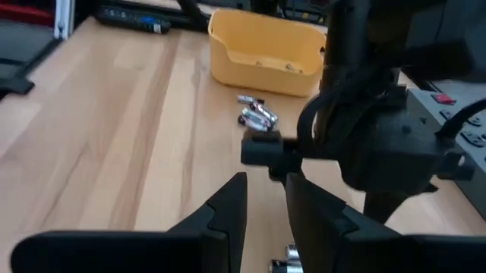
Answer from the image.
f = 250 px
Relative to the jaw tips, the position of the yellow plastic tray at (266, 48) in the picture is higher.
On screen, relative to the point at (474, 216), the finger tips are higher.
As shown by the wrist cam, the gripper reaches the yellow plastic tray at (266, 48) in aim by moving up.
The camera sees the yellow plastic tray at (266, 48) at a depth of 479mm.
